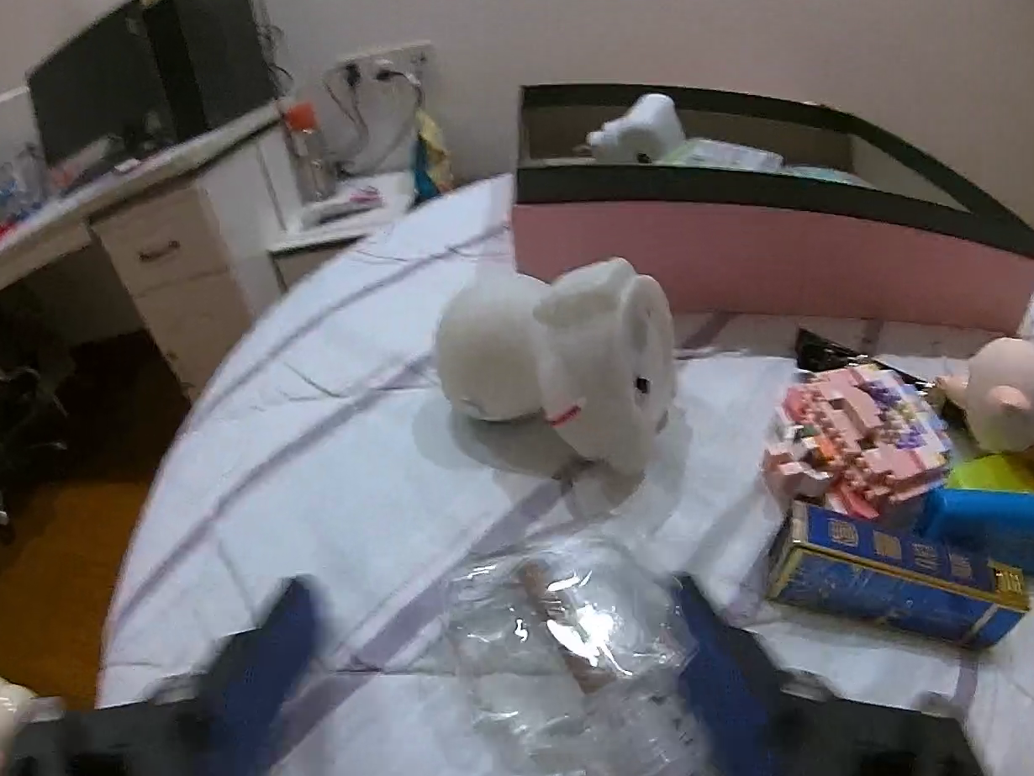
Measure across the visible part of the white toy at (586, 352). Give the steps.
Actual size ≈ 6.8 cm
Edges: (451, 302), (675, 386)
Apparent size = √((675 - 451)² + (386 - 302)²) = 239 px
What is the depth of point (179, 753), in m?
0.054
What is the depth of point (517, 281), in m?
0.139
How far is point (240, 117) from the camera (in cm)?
89.7
